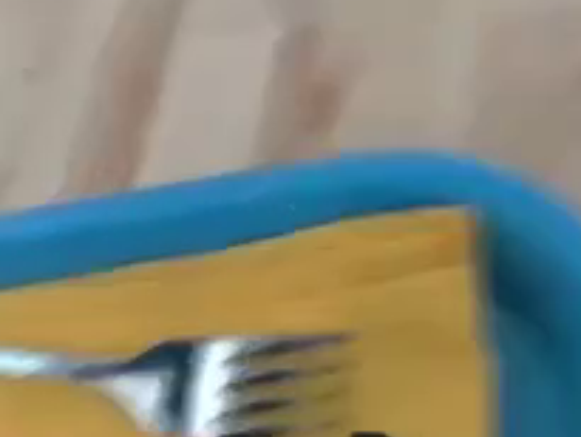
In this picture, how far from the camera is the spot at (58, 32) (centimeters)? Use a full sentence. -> The z-distance from the camera to the spot at (58, 32) is 31.0 cm.
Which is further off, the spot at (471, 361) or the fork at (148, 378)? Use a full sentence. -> Between the spot at (471, 361) and the fork at (148, 378), the greater distance from the camera belongs to the fork at (148, 378).
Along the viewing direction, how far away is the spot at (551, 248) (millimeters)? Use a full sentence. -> The camera is separated from the spot at (551, 248) by 188 mm.
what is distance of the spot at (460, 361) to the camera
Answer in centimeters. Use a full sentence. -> The z-distance from the camera to the spot at (460, 361) is 18.4 cm.
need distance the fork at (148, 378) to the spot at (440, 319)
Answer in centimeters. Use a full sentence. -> The straight-line distance between the fork at (148, 378) and the spot at (440, 319) is 7.3 cm.
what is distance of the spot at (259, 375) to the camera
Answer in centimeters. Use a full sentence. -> The z-distance from the camera to the spot at (259, 375) is 20.5 cm.
